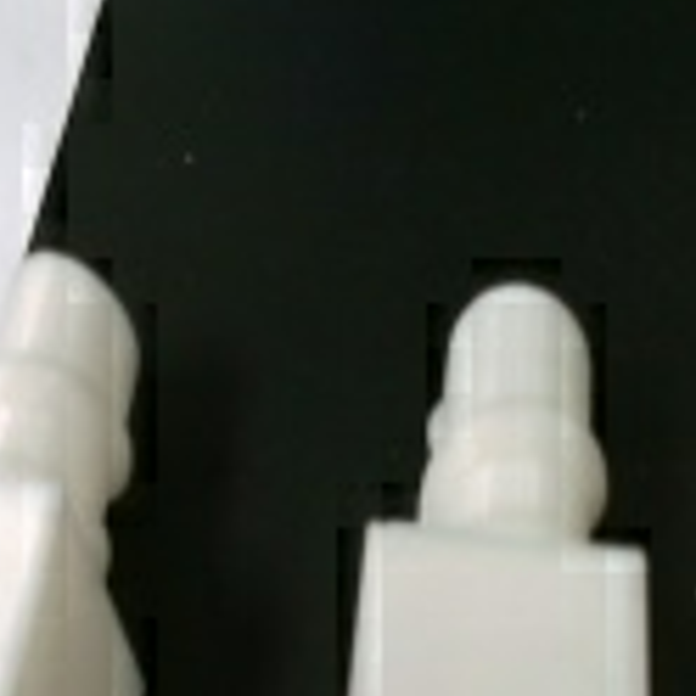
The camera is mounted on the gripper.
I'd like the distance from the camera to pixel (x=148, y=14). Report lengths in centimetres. about 18.9 centimetres
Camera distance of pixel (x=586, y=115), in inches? about 6.3 inches
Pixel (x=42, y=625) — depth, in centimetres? about 10.3 centimetres
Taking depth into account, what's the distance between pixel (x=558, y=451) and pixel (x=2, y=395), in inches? about 2.9 inches
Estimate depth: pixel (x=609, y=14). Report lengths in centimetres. about 16.8 centimetres
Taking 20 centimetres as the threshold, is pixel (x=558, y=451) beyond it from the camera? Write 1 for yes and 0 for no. 0
